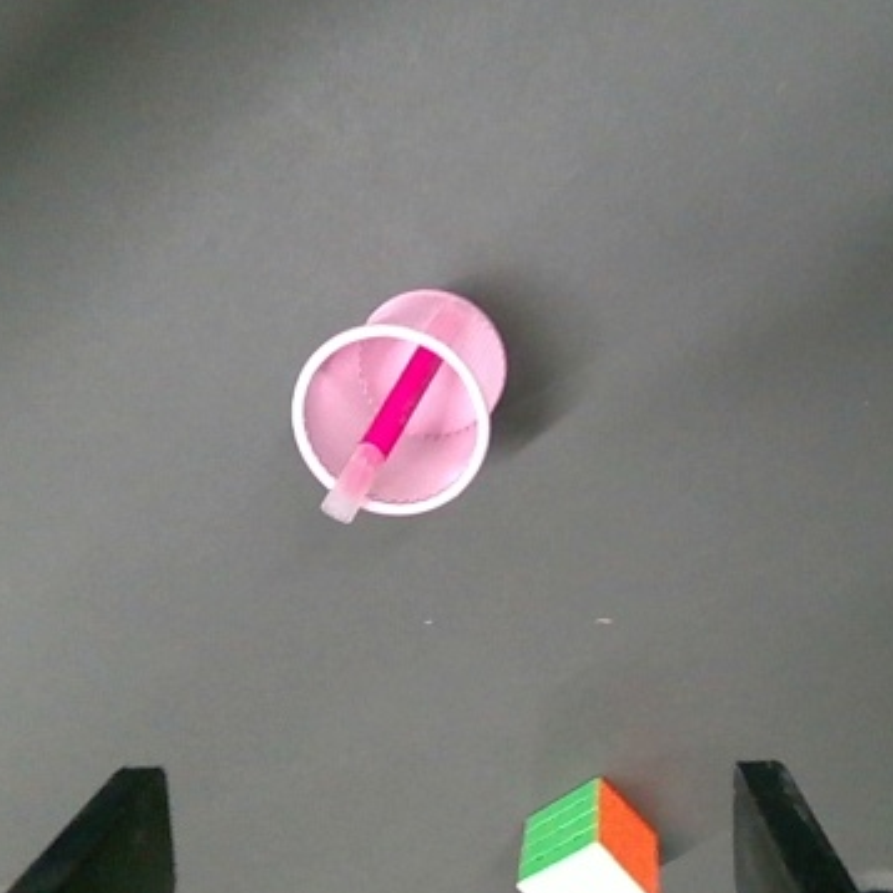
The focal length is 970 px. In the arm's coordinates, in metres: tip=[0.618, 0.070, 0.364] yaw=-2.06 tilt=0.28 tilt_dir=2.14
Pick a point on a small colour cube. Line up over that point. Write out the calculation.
Small colour cube: at (589, 856)
Spot straight below the gripper: (592, 350)
Error right in the picture ~ 0.003 m
Error up in the picture ~ -0.288 m
Picture right, in the arm's axes = (cos(yaw), sin(yaw)) = (cos(-2.06), sin(-2.06)) = (-0.470, -0.883)
Picture up, in the arm's axes = (-sin(yaw), cos(yaw)) = (0.883, -0.470)
Move = error right * picture right + error up * picture up = 0.003 * (-0.470, -0.883) + (-0.288) * (0.883, -0.470) = (-0.256, 0.133) m
Goal = tip + move = (0.618, 0.070) + (-0.256, 0.133) = (0.362, 0.203) m
Distance to move = sqrt((-0.256)**2 + 0.133**2) = 0.288 m
Lined up already (within 0.02 m)? 0.288 >= 0.02, so no
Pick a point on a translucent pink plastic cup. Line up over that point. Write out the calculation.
Translucent pink plastic cup: at (395, 400)
Spot straight below the gripper: (592, 350)
Error right in the picture ~ -0.088 m
Error up in the picture ~ -0.009 m
Picture right, in the arm's axes = (cos(yaw), sin(yaw)) = (cos(-2.06), sin(-2.06)) = (-0.470, -0.883)
Picture up, in the arm's axes = (-sin(yaw), cos(yaw)) = (0.883, -0.470)
Move = error right * picture right + error up * picture up = -0.088 * (-0.470, -0.883) + (-0.009) * (0.883, -0.470) = (0.033, 0.082) m
Goal = tip + move = (0.618, 0.070) + (0.033, 0.082) = (0.651, 0.152) m
Distance to move = sqrt(0.033**2 + 0.082**2) = 0.088 m
Lined up already (within 0.02 m)? 0.088 >= 0.02, so no
